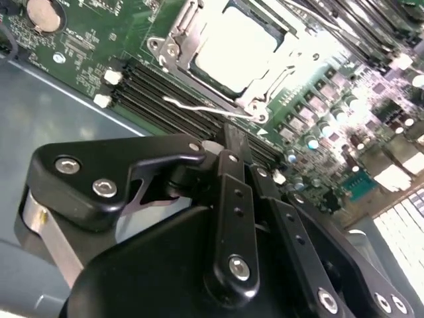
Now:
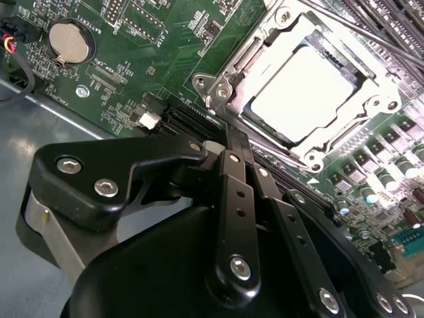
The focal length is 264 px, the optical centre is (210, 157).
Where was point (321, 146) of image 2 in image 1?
[262, 97]
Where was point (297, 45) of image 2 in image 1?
[225, 6]
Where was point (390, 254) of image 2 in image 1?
[341, 200]
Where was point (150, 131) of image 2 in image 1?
[114, 87]
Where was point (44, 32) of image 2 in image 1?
[24, 7]
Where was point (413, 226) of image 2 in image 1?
[353, 169]
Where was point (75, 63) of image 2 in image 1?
[50, 32]
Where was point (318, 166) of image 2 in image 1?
[263, 117]
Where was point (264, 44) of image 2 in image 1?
[198, 6]
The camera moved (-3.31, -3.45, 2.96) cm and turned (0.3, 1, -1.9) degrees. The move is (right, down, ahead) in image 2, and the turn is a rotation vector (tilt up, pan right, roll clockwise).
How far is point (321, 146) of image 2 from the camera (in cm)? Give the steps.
Same point in image 1: (262, 97)
Lens distortion: small
Corrected for the turn = (262, 97) rotated by (-0.3, -1, 1.9) degrees = (259, 100)
Disparity in x = 259 - 321 = -62 px
Pixels from centre = 259 - 210 = 49 px
Depth = (focal length * move right - pixels from centre * move ahead) / disparity = (264 * (-3.31) - 49 * 2.96) / (-62) = (-873.84 - 145.04) / (-62) = -1018.88 / (-62) = 16.4 cm
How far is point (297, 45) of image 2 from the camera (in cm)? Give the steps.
Same point in image 1: (225, 6)
Lens distortion: small
Corrected for the turn = (225, 6) rotated by (-0.3, -1, 1.9) degrees = (225, 8)
Disparity in x = 225 - 297 = -72 px
Pixels from centre = 225 - 210 = 15 px
Depth = (focal length * move right - pixels from centre * move ahead) / disparity = (264 * (-3.31) - 15 * 2.96) / (-72) = (-873.84 - 44.4) / (-72) = -918.24 / (-72) = 12.8 cm
